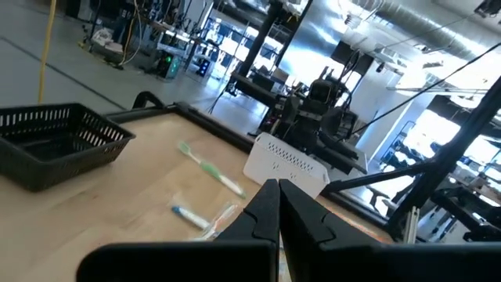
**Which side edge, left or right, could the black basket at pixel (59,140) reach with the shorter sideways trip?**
Left.

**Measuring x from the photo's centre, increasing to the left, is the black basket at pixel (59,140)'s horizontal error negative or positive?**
Positive.

